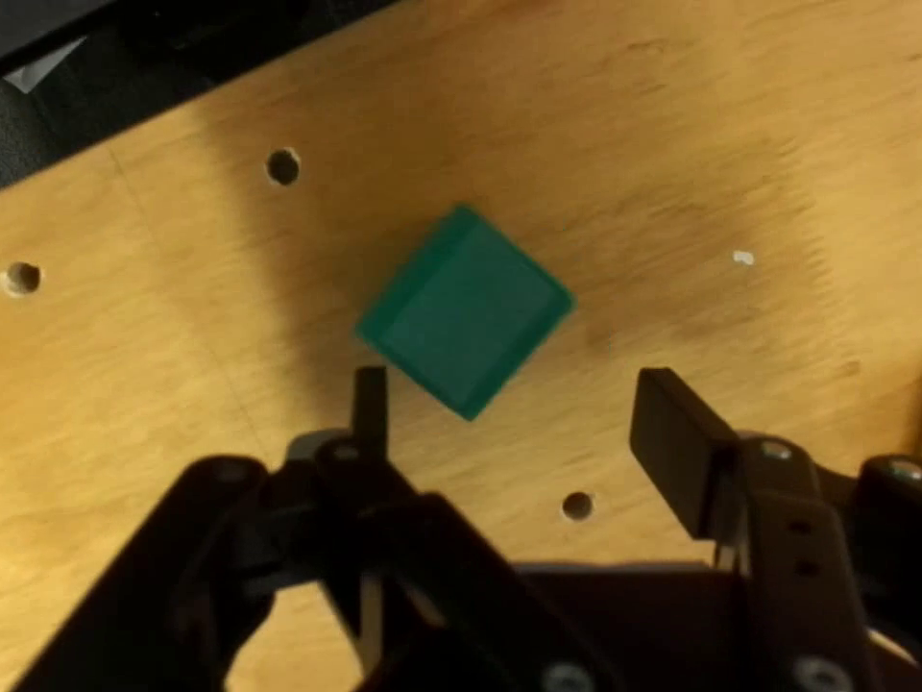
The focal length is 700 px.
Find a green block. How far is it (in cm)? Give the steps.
Pixel: (470, 312)
Endpoints: (410, 378), (520, 248)
Size in the image = √((520 - 410)² + (378 - 248)²) = 170 px
Real size ≈ 4.3 cm
Depth = focal length × real size / size in the image = 700 × 4.3 / 170 = 17.7 cm
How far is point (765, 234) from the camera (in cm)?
19.7
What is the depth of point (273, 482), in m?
0.119
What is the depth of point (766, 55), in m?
0.185
